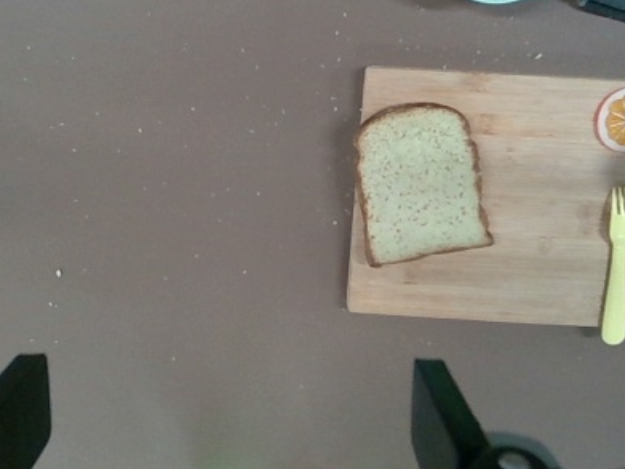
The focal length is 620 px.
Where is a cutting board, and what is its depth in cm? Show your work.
Location: (549, 170)
Endpoints: (539, 322), (551, 77)
Size in the image = √((551 − 539)² + (322 − 77)²) = 245 px
True size ≈ 23.5 cm
Distance = focal length × true size / size in the image = 620 × 23.5 / 245 = 59.5 cm
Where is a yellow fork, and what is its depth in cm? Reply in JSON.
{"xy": [622, 229], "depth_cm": 55.5}
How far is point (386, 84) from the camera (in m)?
0.546
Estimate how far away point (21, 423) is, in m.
0.134
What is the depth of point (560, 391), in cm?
62.4
